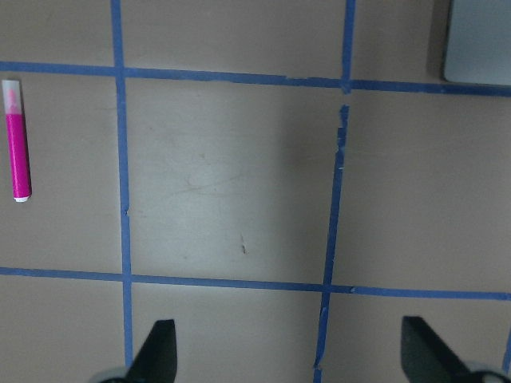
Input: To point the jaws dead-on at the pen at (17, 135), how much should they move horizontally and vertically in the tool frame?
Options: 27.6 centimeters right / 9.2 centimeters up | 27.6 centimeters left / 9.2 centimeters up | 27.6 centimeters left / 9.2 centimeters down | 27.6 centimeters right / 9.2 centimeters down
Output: 27.6 centimeters left / 9.2 centimeters up
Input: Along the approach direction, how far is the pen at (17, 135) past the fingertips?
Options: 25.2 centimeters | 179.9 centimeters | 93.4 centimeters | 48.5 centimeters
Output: 25.2 centimeters
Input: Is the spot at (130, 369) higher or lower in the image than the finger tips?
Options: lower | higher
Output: lower
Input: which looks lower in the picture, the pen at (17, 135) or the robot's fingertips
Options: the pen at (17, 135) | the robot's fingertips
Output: the robot's fingertips
